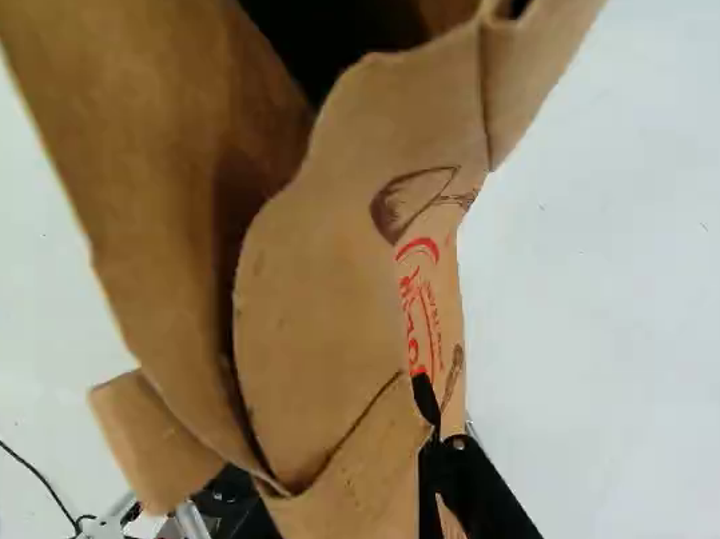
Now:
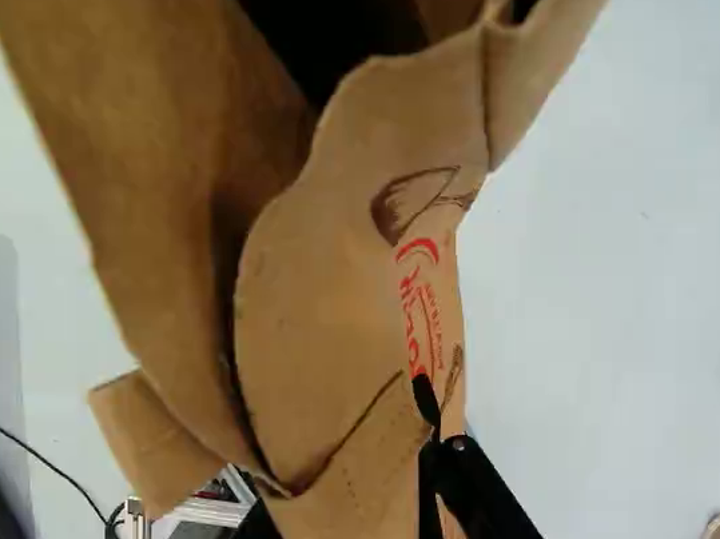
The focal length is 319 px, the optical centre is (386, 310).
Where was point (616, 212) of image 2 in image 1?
[675, 220]
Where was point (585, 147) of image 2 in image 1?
[651, 139]
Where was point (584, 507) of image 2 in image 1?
[591, 538]
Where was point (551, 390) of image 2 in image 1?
[573, 413]
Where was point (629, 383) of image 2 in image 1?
[660, 413]
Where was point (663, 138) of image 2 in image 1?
out of view
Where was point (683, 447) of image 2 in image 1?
[704, 483]
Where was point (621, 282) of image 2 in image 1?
[669, 300]
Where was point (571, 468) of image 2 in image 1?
[583, 498]
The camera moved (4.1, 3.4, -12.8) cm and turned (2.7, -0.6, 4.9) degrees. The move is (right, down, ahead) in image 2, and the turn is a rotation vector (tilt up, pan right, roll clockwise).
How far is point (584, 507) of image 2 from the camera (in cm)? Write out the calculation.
Same point in image 1: (591, 538)
Lens distortion: small
With the camera's turn undone = (591, 538) rotated by (-2.7, 0.6, -4.9) degrees = (623, 544)
Shift in x = 623 - 584 = 39 px
Pixels from centre = 623 - 386 = 237 px
Depth = (focal length · move right - pixels from centre · move ahead) / shift = (319 · 4.1 - 237 · (-12.8)) / 39 = (1307.9 - (-3033.6)) / 39 = 4341.5 / 39 = 111.3 cm
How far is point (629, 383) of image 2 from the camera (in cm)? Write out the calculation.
Same point in image 1: (660, 413)
Lens distortion: small
With the camera's turn undone = (660, 413) rotated by (-2.7, 0.6, -4.9) degrees = (679, 406)
Shift in x = 679 - 629 = 50 px
Pixels from centre = 679 - 386 = 293 px
Depth = (focal length · move right - pixels from centre · move ahead) / shift = (319 · 4.1 - 293 · (-12.8)) / 50 = (1307.9 - (-3750.4)) / 50 = 5058.3 / 50 = 101.2 cm
